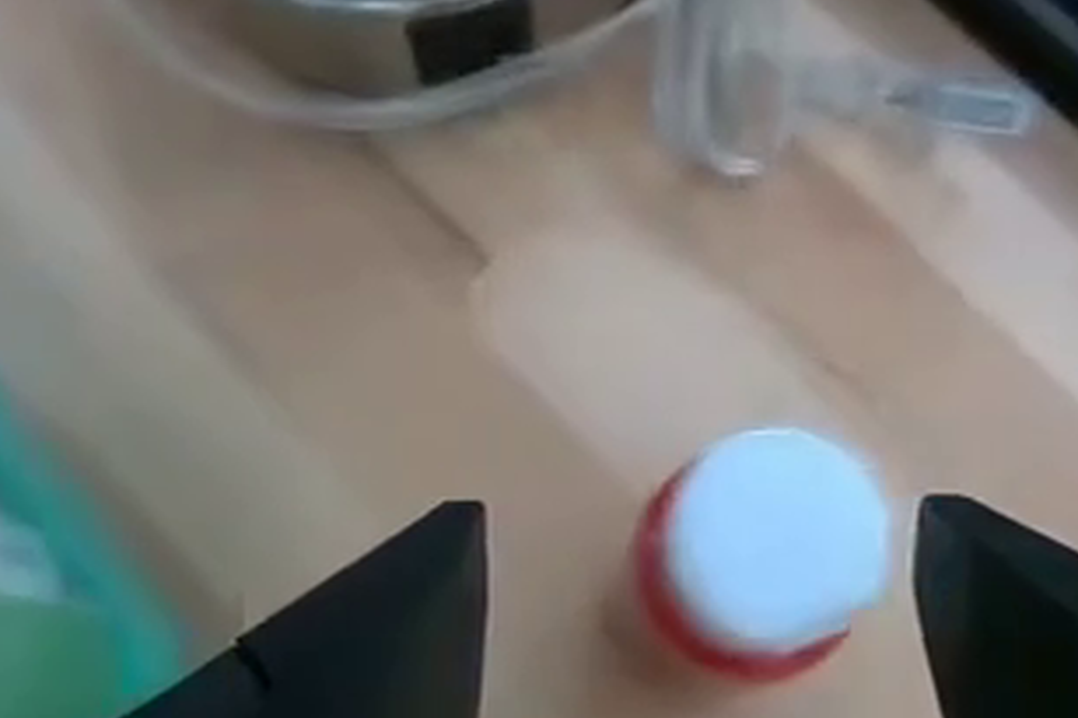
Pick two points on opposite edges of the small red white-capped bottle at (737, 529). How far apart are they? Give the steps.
Physical size ≈ 2.7 cm
Edges: (676, 476), (848, 625)
Size in the image = √((848 - 676)² + (625 - 476)²) = 228 px
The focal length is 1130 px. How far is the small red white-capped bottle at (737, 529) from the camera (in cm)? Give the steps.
Distance from the camera = focal length · physical size / size in the image = 1130 · 2.7 / 228 = 13.4 cm
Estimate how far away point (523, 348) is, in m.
0.25
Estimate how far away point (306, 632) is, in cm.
7.5
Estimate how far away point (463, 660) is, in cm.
9.3
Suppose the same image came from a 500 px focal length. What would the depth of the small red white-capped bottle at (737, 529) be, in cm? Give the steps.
Distance from the camera = focal length · physical size / size in the image = 500 · 2.7 / 228 = 5.9 cm
